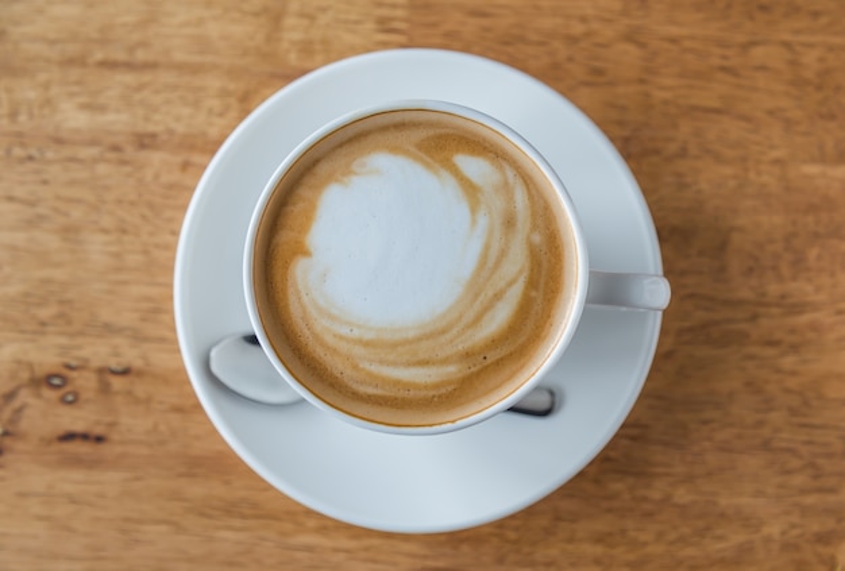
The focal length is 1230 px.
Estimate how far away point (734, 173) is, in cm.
39.3
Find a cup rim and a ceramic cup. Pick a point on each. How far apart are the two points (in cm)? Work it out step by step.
Cup rim: pixel (516, 142), depth ~ 33.2 cm
Ceramic cup: pixel (421, 270), depth ~ 33.6 cm
Difference across the image ~ 4.3 cm
Depth difference = 33.6 - 33.2 = 0.4 cm
Straight-line distance = sqrt(difference across the image**2 + depth difference**2) = sqrt(4.3**2 + 0.4**2) = 4.3 cm
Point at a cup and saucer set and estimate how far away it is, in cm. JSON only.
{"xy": [462, 454], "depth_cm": 36.3}
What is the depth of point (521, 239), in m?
0.341
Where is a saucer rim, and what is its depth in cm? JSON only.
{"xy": [199, 369], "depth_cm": 35.5}
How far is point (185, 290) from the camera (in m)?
0.358
